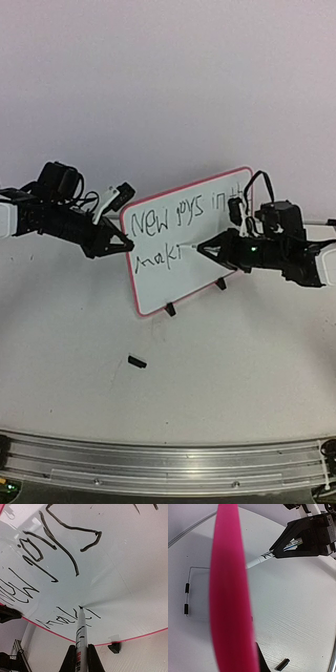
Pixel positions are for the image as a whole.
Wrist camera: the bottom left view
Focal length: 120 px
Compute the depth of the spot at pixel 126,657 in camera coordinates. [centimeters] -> 22.3 cm
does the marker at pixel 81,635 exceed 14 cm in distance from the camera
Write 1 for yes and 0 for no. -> 0
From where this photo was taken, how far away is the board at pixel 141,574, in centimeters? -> 9.8 cm
